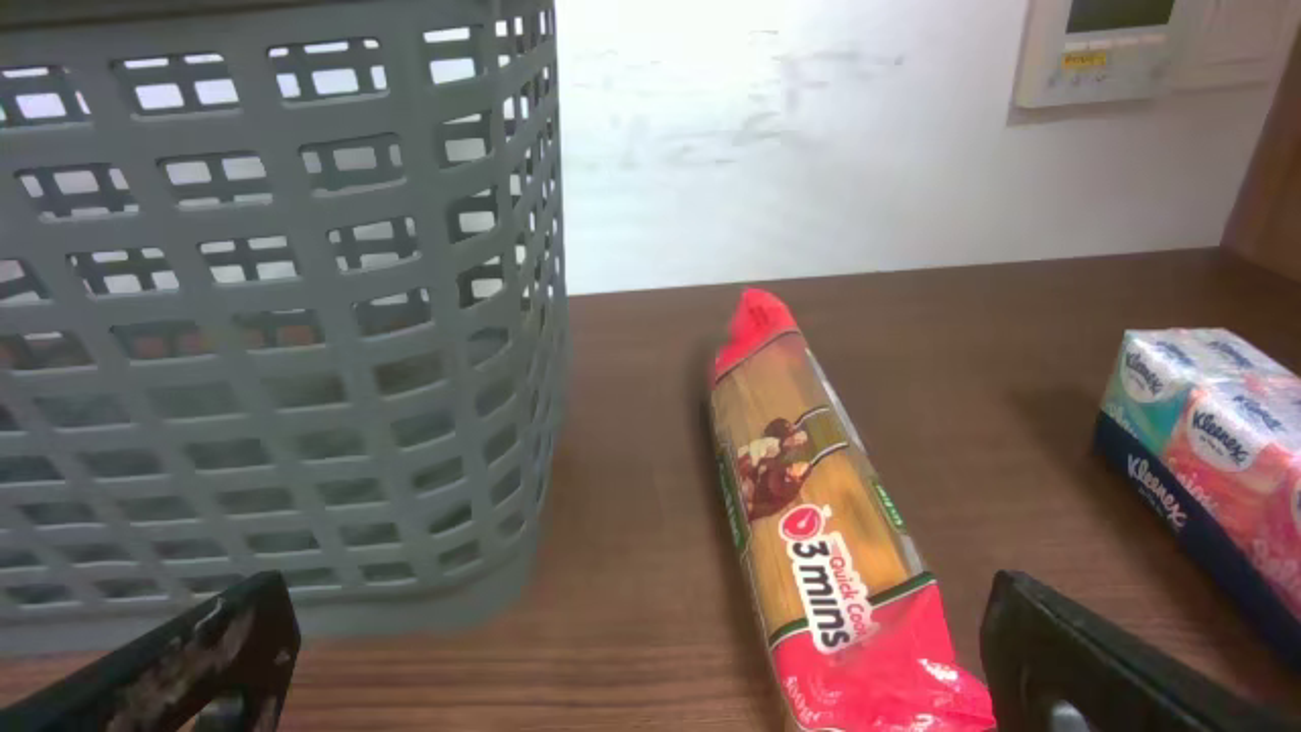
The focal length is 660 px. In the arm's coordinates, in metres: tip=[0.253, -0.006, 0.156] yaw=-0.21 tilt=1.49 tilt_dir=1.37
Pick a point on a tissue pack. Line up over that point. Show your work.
Tissue pack: pixel (1210, 440)
Where the gripper would land: below the picture
Gap right in the picture ≈ 0.239 m
Gap up in the picture ≈ 0.171 m
Picture right, in the arm's axes = (cos(yaw), sin(yaw)) = (cos(-0.21), sin(-0.21)) = (0.978, -0.208)
Picture up, in the arm's axes = (-sin(yaw), cos(yaw)) = (0.208, 0.978)
Move = gap right · picture right + gap up · picture up = 0.239 · (0.978, -0.208) + 0.171 · (0.208, 0.978) = (0.269, 0.118) m
New position = tip + move = (0.253, -0.006) + (0.269, 0.118) = (0.522, 0.112) m
Length of the move = √(0.269² + 0.118²) = 0.294 m
Lined up to begin with (within 0.02 m)? 0.294 ≥ 0.02, so no
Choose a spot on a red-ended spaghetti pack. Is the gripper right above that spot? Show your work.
Red-ended spaghetti pack: pixel (826, 539)
Where the gripper would land: below the picture
Gap right in the picture ≈ 0.064 m
Gap up in the picture ≈ 0.136 m
Picture right, in the arm's axes = (cos(yaw), sin(yaw)) = (cos(-0.21), sin(-0.21)) = (0.978, -0.208)
Picture up, in the arm's axes = (-sin(yaw), cos(yaw)) = (0.208, 0.978)
Move = gap right · picture right + gap up · picture up = 0.064 · (0.978, -0.208) + 0.136 · (0.208, 0.978) = (0.091, 0.120) m
New position = tip + move = (0.253, -0.006) + (0.091, 0.120) = (0.344, 0.114) m
Length of the move = √(0.091² + 0.120²) = 0.151 m
Lined up (within 0.02 m)? 0.151 ≥ 0.02, so no
